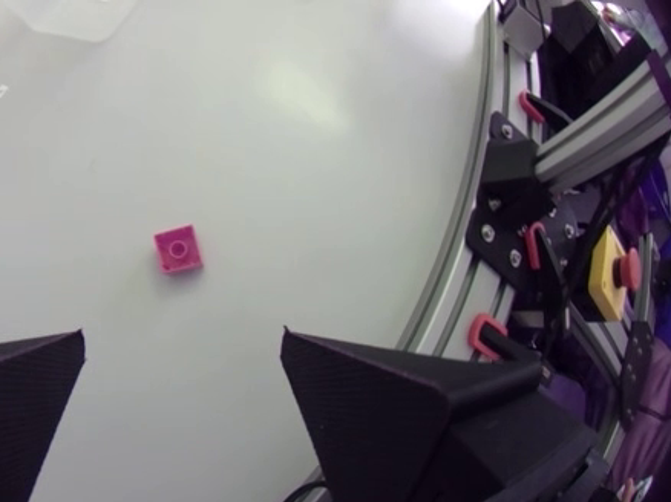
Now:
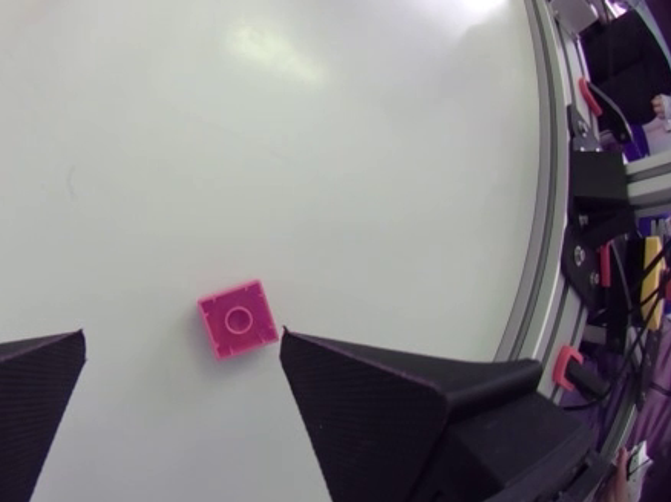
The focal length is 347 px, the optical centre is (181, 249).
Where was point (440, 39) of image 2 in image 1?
[370, 72]
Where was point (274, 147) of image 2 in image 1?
[219, 152]
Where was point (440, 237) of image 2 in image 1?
[344, 216]
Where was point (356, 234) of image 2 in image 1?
[271, 208]
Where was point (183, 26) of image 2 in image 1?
[172, 74]
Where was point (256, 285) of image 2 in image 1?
[190, 227]
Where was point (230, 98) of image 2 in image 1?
[195, 121]
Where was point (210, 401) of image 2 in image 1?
[161, 313]
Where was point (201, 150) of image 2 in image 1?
[173, 152]
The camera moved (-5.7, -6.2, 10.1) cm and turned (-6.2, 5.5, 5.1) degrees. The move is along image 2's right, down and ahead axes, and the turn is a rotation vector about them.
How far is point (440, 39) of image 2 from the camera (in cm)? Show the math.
Match in image 1: (370, 72)
Lens distortion: too large to triangulate
Depth by eye ~ 18.1 cm
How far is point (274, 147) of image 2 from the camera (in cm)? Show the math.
Match in image 1: (219, 152)
Lens distortion: small
Corrected for the turn = (219, 152) rotated by (6.2, -5.5, -5.1) degrees = (176, 109)
Parallax in x = 176 - 274 = -98 px
Pixels from centre = 176 - 181 = -5 px
Depth = (focal length * move right - pixels from centre * move ahead) / parallax = (347 * (-5.7) - (-5) * 10.1) / (-98) = (-1977.9 - (-50.5)) / (-98) = -1927.4 / (-98) = 19.7 cm
